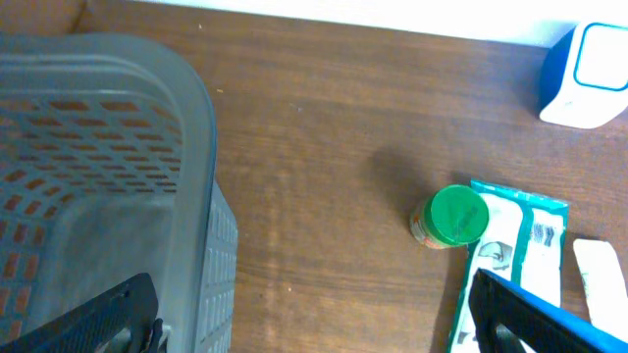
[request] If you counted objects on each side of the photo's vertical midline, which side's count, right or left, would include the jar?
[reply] right
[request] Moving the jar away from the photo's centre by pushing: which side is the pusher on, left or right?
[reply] left
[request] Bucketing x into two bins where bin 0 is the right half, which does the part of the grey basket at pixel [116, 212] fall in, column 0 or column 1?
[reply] column 1
